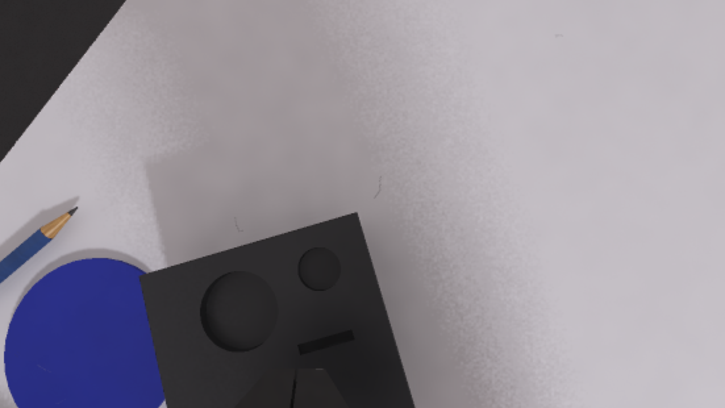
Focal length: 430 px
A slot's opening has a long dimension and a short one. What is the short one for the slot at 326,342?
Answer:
4 mm
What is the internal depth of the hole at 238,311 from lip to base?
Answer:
7 mm
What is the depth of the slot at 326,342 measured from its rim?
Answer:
4 mm
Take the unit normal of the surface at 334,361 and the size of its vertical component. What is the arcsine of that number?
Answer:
90 deg
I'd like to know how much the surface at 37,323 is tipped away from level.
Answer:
0 deg
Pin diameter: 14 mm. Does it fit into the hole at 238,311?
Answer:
yes
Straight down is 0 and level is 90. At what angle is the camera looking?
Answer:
7 deg
